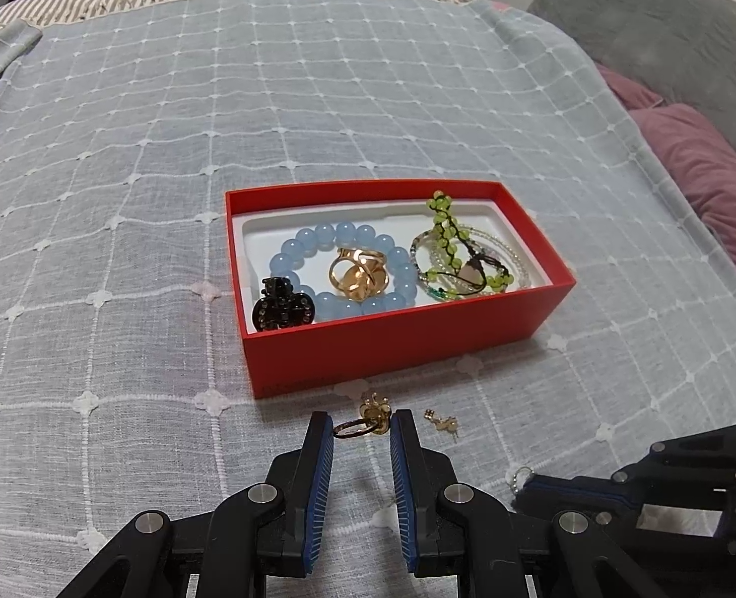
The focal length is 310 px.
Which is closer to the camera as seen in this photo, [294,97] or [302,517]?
[302,517]

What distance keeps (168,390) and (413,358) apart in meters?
0.13

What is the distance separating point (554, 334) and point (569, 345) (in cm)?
1.4

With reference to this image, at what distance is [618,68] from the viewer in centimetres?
80.0

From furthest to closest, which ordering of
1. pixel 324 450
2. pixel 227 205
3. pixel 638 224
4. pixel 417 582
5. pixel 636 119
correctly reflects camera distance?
1. pixel 636 119
2. pixel 638 224
3. pixel 227 205
4. pixel 417 582
5. pixel 324 450

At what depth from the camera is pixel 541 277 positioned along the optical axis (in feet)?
0.68

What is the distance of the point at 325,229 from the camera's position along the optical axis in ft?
0.64

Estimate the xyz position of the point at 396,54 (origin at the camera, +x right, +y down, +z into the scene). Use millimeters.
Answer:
(52, -452, 569)

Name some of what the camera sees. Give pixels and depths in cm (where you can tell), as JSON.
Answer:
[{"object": "red box", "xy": [396, 344], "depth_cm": 17.5}, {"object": "gold earring", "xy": [365, 421]}]

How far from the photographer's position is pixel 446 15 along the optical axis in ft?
2.09

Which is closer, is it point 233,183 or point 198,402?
point 198,402

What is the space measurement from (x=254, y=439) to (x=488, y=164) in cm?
37.5

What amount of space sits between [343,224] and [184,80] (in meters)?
0.48

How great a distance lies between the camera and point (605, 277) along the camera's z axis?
0.965 ft

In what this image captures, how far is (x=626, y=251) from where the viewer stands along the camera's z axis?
0.33 metres

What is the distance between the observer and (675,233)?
0.40 meters

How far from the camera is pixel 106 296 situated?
18.9 cm

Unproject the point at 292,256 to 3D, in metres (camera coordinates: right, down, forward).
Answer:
(-0.038, -0.022, 0.183)
